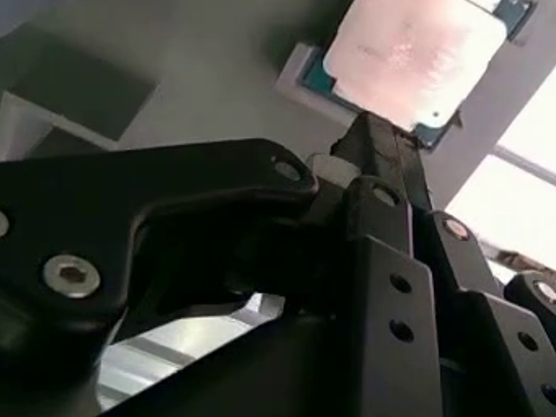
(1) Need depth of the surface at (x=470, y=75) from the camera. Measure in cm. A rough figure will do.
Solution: roughly 18 cm
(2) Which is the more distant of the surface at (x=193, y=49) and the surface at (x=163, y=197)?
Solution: the surface at (x=193, y=49)
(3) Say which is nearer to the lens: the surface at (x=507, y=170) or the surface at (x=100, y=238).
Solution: the surface at (x=100, y=238)
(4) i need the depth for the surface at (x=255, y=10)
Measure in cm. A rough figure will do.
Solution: roughly 20 cm
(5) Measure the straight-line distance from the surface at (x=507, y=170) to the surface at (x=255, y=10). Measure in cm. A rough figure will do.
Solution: roughly 10 cm
